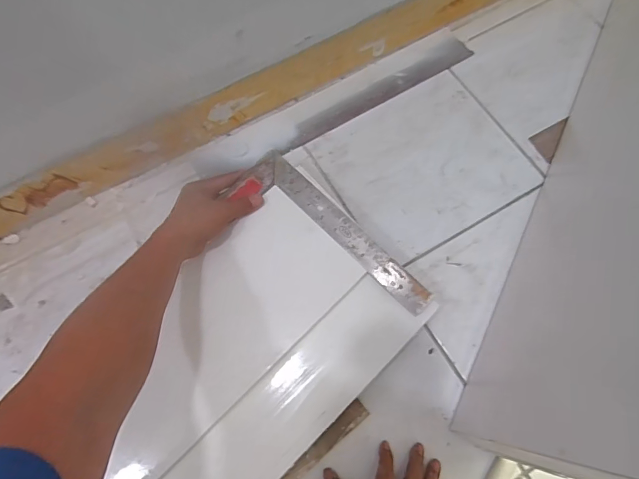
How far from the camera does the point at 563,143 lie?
0.652m

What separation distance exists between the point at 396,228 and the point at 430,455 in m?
0.306

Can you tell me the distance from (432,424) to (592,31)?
731 mm

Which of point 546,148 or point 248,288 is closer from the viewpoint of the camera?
point 248,288

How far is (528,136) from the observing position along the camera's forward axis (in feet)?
2.230

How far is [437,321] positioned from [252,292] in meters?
0.259

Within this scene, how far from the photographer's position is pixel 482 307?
584 mm

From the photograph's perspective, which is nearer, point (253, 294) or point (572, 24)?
point (253, 294)

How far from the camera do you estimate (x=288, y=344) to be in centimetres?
52.3

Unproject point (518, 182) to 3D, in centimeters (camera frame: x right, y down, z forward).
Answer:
(30.8, -8.8, 64.5)

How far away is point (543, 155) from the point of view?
0.660m

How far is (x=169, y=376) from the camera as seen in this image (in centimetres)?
50.6

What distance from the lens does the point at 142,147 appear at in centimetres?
61.2

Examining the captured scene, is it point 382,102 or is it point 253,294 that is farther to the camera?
point 382,102

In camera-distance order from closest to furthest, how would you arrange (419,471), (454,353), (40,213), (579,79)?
(419,471) < (454,353) < (40,213) < (579,79)

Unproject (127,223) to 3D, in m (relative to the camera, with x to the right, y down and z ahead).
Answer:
(-0.288, -0.024, 0.640)

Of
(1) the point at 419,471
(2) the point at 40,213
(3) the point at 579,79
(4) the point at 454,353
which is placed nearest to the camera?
(1) the point at 419,471

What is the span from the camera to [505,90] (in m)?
0.710

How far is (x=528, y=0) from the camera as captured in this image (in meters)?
0.782

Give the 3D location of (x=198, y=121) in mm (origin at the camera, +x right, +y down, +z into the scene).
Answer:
(-181, -176, 635)

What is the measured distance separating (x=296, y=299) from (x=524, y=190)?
0.390 meters

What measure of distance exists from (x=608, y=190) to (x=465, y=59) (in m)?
0.344

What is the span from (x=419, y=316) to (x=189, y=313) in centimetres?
28.8
